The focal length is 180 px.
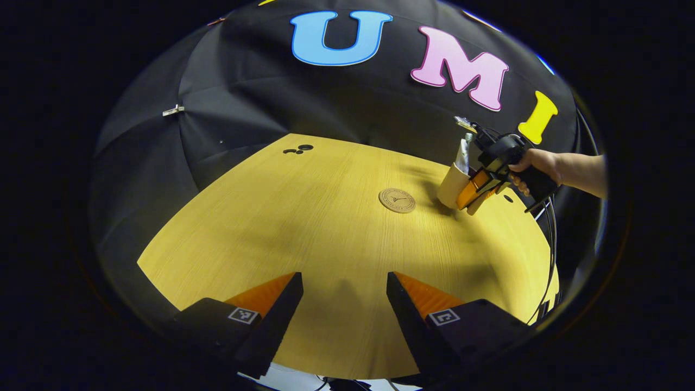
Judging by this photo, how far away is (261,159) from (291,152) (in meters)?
0.10

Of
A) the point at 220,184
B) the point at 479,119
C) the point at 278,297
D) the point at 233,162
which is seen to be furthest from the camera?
the point at 233,162

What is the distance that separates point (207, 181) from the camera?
0.53 m

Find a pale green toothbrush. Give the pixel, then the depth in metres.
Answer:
[468,137], 0.291 metres

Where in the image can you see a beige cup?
[452, 185]

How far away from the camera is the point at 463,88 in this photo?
1.169ft

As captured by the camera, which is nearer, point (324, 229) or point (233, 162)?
point (324, 229)

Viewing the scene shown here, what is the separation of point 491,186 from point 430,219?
0.16 meters

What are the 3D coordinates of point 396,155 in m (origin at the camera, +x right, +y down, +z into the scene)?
(0.188, -0.190, 0.616)

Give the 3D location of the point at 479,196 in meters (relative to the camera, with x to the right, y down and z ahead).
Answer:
(0.286, -0.009, 0.295)

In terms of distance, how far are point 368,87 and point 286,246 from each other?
56.0 cm

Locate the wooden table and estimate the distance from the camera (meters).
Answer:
(282, 228), 0.280 meters

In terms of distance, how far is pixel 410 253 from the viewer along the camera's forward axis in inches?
10.60

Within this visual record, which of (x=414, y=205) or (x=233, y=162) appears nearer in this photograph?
(x=414, y=205)

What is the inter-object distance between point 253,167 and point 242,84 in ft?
1.34

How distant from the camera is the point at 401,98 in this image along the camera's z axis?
461 mm

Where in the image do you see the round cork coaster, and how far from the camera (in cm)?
[397, 200], 39.2 cm

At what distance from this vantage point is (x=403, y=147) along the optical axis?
24.48 inches

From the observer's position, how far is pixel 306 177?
41.7 centimetres

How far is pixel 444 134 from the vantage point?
529mm

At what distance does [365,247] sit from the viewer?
272 millimetres
